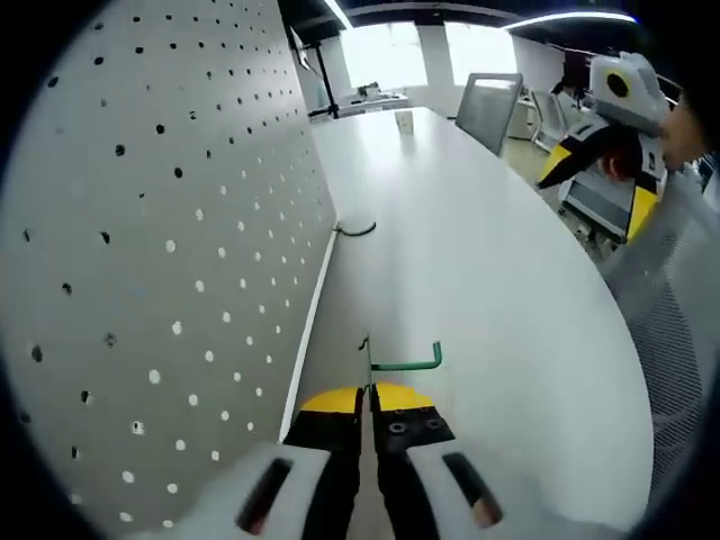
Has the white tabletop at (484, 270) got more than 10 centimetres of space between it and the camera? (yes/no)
Yes

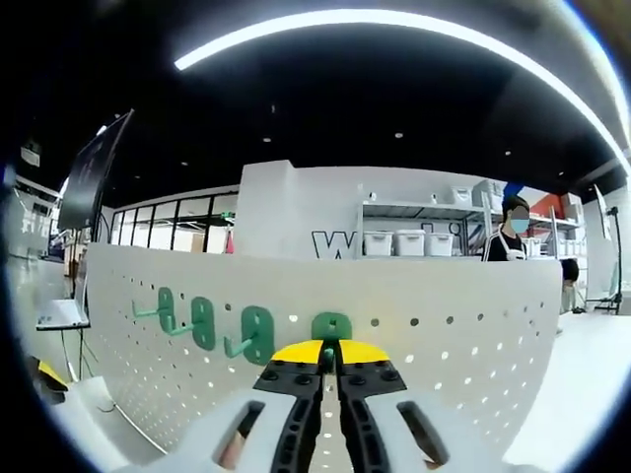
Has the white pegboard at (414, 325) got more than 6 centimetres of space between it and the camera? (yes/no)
Yes

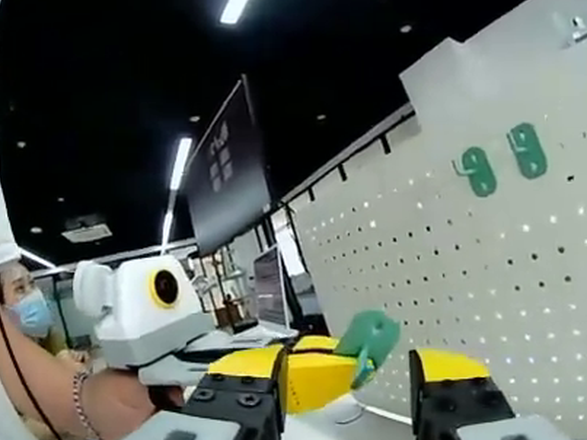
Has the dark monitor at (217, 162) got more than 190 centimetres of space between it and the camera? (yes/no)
No

